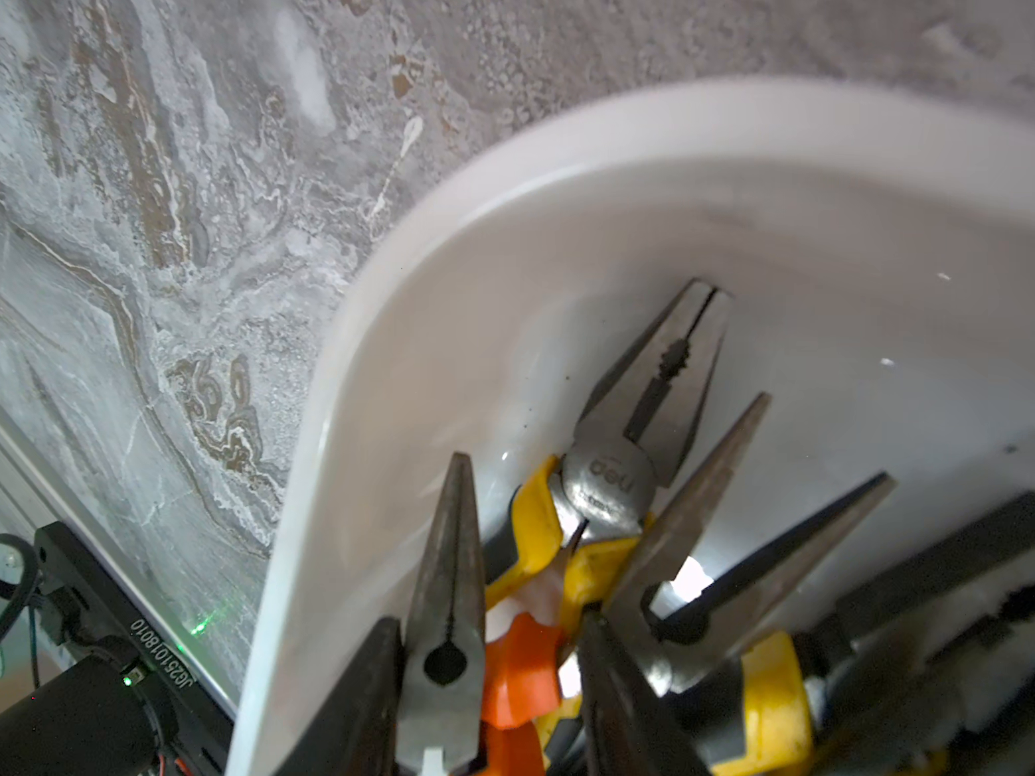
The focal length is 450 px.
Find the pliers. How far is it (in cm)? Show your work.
Pixel: (580, 506)
Edge pixels: (545, 568), (717, 288)
Size in pixels = sqrt((717 - 545)^2 + (568 - 288)^2) = 329 px
True size: about 7.1 cm
Distance from the camera = focal length * true size / size in pixels = 450 * 7.1 / 329 = 9.7 cm
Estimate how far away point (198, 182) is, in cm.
15.2
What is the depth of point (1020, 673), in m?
0.071
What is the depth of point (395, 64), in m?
0.115
